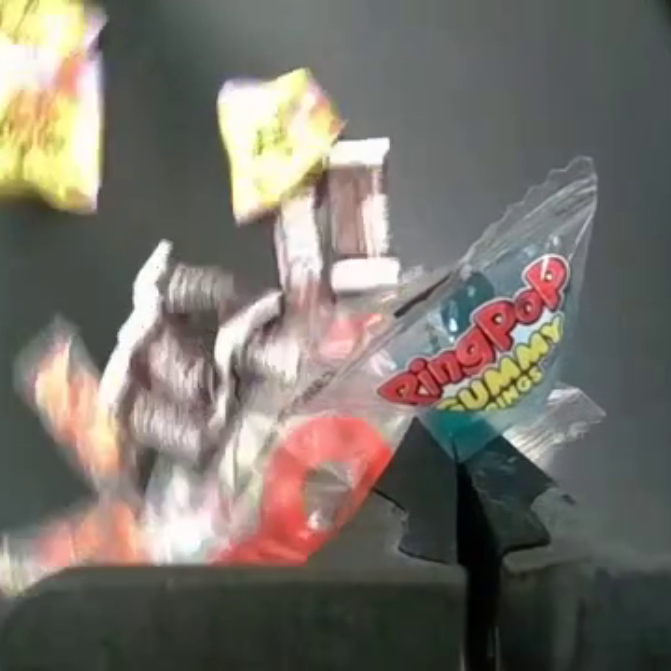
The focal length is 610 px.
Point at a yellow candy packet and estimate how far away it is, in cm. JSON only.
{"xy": [282, 123], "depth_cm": 30.3}
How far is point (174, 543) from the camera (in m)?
0.255
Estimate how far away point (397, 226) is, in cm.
30.3
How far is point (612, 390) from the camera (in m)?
0.284
